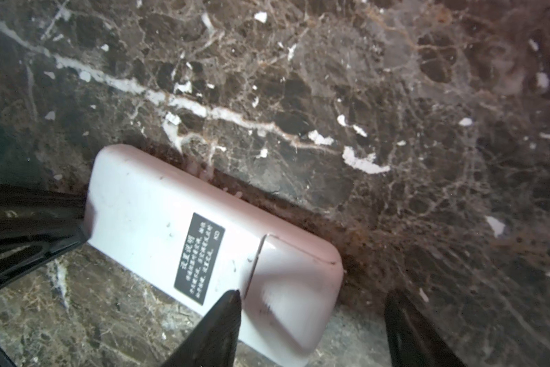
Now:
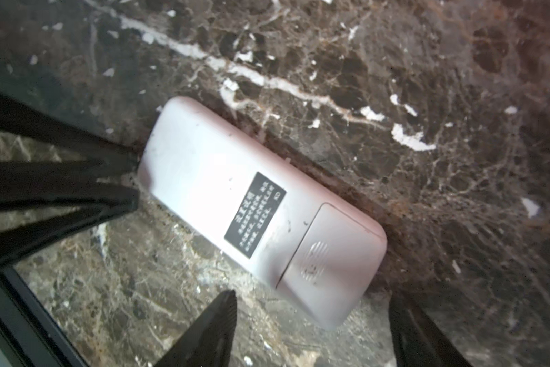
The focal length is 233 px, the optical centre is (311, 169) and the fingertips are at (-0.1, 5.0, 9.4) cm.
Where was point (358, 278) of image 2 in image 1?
[316, 313]
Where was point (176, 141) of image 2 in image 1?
[110, 193]
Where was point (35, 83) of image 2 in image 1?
out of view
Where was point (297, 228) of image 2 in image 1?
[243, 266]
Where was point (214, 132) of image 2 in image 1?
[146, 178]
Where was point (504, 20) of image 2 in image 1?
[449, 24]
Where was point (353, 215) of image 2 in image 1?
[301, 245]
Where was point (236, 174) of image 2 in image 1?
[173, 219]
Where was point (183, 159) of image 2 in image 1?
[120, 210]
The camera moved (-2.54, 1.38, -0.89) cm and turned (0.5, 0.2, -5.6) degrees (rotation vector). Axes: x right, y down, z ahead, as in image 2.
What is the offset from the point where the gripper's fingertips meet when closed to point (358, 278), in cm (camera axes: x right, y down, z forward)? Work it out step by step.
Same point in image 1: (316, 313)
Lens distortion: small
With the camera's turn undone = (316, 313) rotated by (-0.5, -0.2, 5.6) degrees = (301, 316)
Shift in x = 301 − 358 = -57 px
Pixels from centre = 301 − 311 = -10 px
Depth = (focal length × move right − pixels from centre × move ahead) ÷ shift = (233 × (-2.54) − (-10) × (-0.89)) ÷ (-57) = (-591.82 − 8.9) ÷ (-57) = -600.72 ÷ (-57) = 10.5 cm
Right of the camera ≈ 2.1 cm
Down from the camera ≈ 4.6 cm
Offset = (right, down, depth) − fingertips = (2.1, 4.6, 10.5) − (-0.1, 5.0, 9.4) = (2.2, -0.4, 1.1) cm
Would closing now pinch that exact spot? maybe
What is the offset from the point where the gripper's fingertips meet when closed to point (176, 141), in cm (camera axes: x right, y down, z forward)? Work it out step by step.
Same point in image 1: (110, 193)
Lens distortion: small
With the camera's turn undone = (110, 193) rotated by (-0.5, -0.2, 5.6) degrees = (107, 175)
Shift in x = 107 − 176 = -69 px
Pixels from centre = 107 − 311 = -204 px
Depth = (focal length × move right − pixels from centre × move ahead) ÷ shift = (233 × (-2.54) − (-204) × (-0.89)) ÷ (-69) = (-591.82 − 181.56) ÷ (-69) = -773.38 ÷ (-69) = 11.2 cm
Right of the camera = (x − centre x) × depth ÷ focal length = (176 − 311) × 11.2 ÷ 233 = -6.5 cm
Down from the camera = (y − centre y) × depth ÷ focal length = (141 − 169) × 11.2 ÷ 233 = -1.3 cm
Offset = (right, down, depth) − fingertips = (-6.5, -1.3, 11.2) − (-0.1, 5.0, 9.4) = (-6.4, -6.3, 1.8) cm
Would closing now pinch that exact spot? no
